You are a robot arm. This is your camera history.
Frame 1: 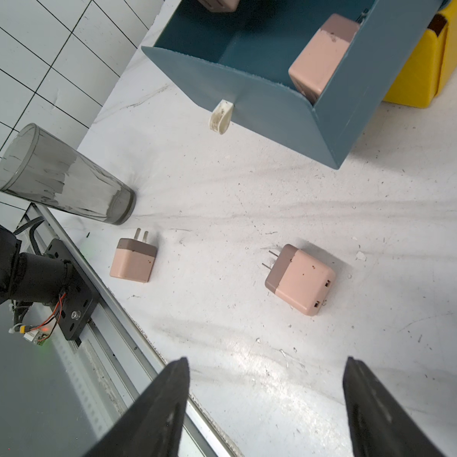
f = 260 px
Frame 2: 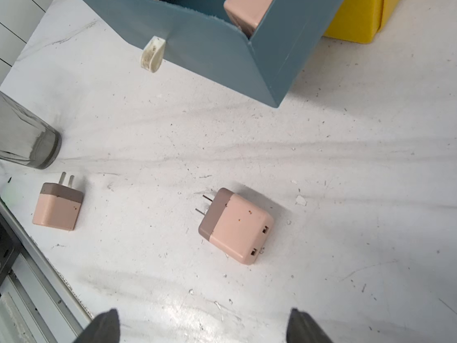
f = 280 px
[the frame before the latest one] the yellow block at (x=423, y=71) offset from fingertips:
right: 120mm, up: 101mm and forward: 166mm
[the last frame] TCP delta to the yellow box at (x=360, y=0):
right: 113mm, up: 101mm and forward: 169mm
